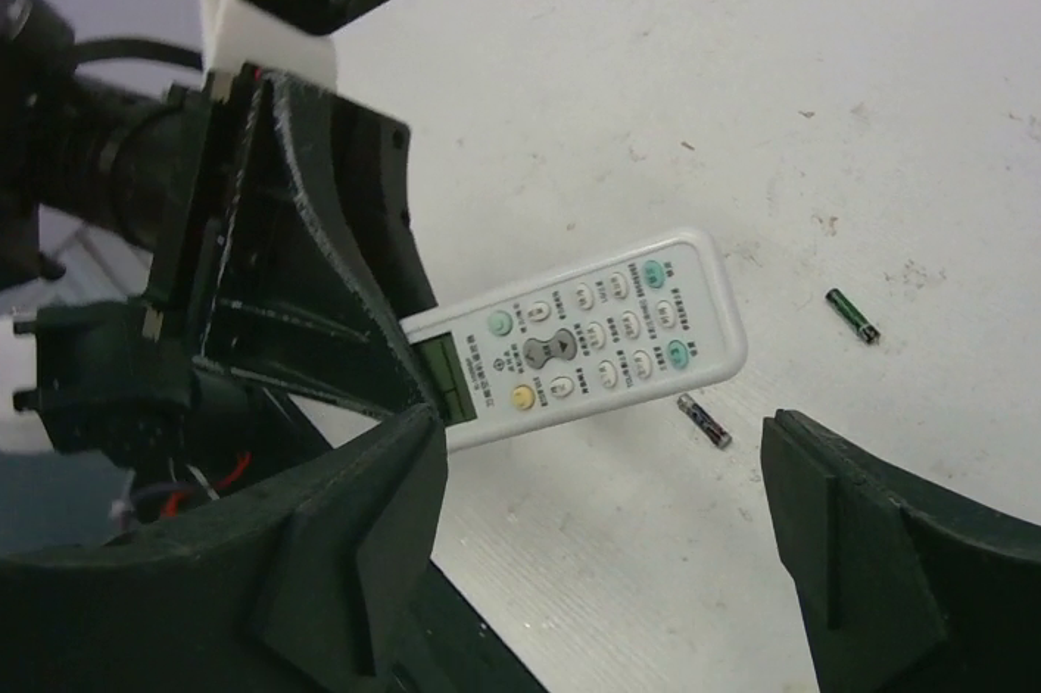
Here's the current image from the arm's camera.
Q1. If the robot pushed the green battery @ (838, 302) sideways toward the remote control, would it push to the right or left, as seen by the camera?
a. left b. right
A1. a

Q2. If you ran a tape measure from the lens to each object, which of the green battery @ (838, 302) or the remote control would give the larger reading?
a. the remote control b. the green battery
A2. b

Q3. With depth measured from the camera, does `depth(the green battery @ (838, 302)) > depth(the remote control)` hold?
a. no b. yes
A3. b

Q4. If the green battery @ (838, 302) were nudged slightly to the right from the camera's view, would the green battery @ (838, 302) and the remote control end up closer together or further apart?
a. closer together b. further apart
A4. b

